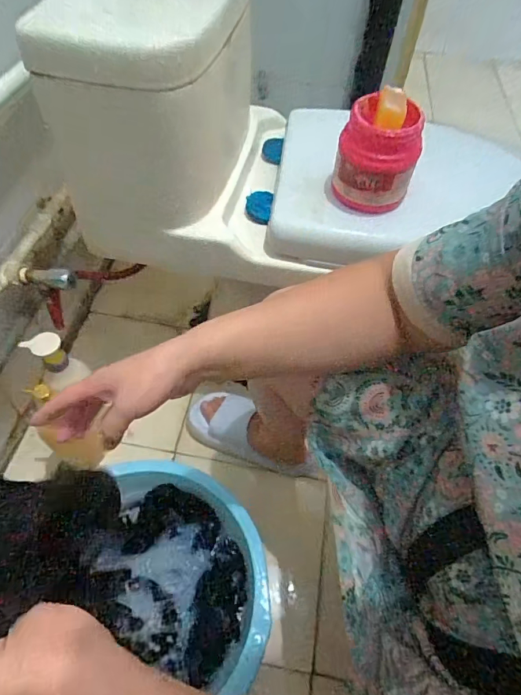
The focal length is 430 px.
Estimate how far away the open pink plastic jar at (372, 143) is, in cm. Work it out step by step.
Opposite edges: (401, 90), (354, 211)
Actual size: about 15.8 cm
Size in pixels = sqrt((401 - 354)^2 + (211 - 90)^2) = 130 px
Distance = focal length * actual size / size in pixels = 430 * 15.8 / 130 = 52.3 cm
